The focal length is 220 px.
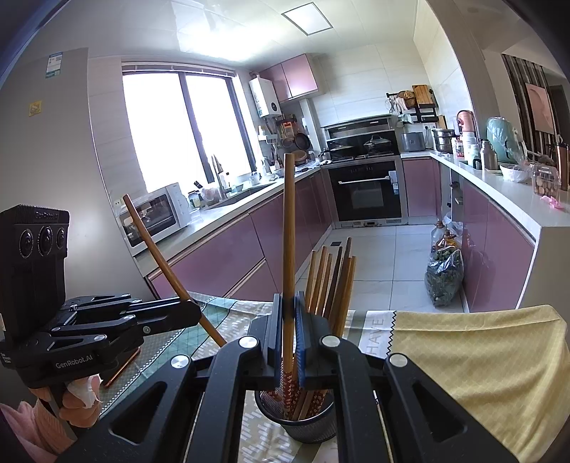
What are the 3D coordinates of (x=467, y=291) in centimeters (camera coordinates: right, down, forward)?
(100.6, 24.8, 88.1)

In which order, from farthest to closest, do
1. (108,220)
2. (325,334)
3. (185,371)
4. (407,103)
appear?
(407,103), (108,220), (325,334), (185,371)

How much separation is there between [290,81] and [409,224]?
222.2 cm

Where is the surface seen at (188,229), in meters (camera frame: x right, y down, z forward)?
(-0.489, -0.083, 1.022)

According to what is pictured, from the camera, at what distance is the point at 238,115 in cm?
214.3

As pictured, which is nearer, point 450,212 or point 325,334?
point 325,334

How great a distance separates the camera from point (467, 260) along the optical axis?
0.92 meters

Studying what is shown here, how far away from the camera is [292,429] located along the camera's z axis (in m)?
0.17

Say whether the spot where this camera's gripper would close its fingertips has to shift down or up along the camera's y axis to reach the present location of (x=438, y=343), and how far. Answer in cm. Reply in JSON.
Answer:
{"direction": "down", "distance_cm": 10.6}

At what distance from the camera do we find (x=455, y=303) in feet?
3.30

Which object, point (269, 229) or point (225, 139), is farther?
point (225, 139)

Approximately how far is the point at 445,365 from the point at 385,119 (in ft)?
8.68

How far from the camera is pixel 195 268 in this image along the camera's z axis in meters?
0.93

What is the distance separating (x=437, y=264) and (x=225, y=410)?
1364 millimetres

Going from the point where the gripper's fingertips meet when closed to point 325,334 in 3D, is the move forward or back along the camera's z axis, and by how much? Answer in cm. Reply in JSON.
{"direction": "back", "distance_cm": 4.3}

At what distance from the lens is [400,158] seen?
1.84 m

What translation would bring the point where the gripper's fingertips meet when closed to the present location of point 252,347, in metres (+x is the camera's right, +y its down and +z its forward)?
(-0.014, 0.001, -0.054)

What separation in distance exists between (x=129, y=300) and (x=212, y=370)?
11.9 cm

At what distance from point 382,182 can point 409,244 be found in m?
0.72

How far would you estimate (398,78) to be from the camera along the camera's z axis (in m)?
1.77

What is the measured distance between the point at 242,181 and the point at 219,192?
0.38 meters

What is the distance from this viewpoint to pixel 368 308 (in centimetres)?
130.8

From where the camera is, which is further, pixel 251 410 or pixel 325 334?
pixel 251 410

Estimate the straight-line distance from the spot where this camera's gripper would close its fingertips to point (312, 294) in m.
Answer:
0.08

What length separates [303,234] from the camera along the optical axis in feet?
6.27

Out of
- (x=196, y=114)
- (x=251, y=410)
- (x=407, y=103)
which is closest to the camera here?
(x=251, y=410)

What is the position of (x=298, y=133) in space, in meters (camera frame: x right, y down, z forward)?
(0.160, -1.498, 2.626)
